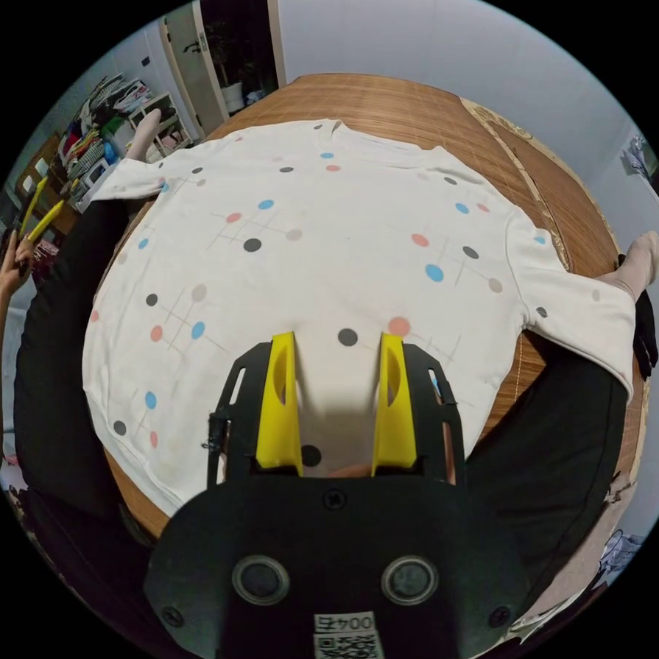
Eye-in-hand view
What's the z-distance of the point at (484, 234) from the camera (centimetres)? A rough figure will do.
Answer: 24 centimetres
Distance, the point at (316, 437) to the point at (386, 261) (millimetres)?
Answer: 206 millimetres
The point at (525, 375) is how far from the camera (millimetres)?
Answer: 195 millimetres
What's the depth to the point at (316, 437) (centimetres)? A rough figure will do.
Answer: 18 centimetres
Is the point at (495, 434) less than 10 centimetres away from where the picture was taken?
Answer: No
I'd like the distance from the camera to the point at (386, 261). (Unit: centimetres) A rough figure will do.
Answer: 23 centimetres
